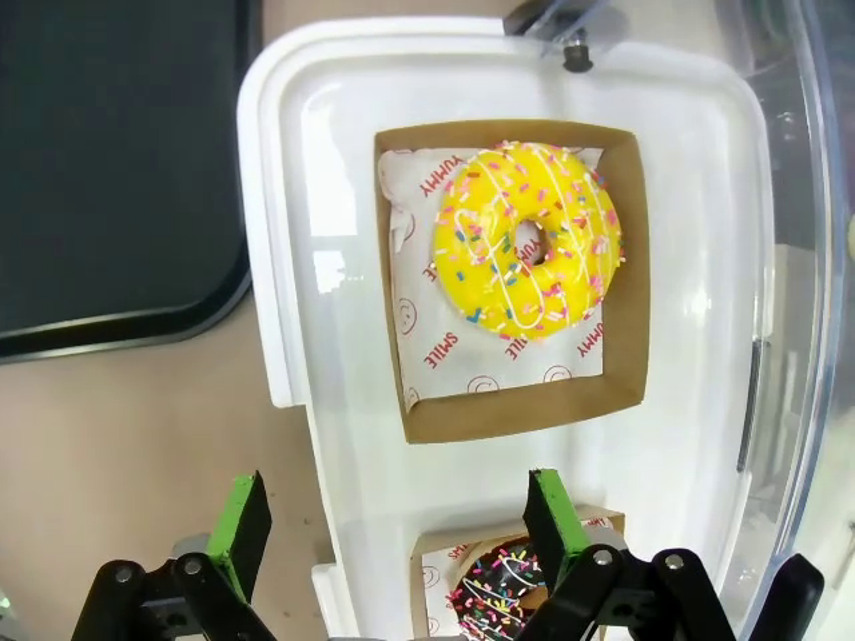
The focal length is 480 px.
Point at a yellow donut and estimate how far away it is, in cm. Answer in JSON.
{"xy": [515, 183], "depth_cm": 19.8}
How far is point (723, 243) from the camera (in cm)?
26.8
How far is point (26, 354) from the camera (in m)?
0.211
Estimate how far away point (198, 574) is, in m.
0.082
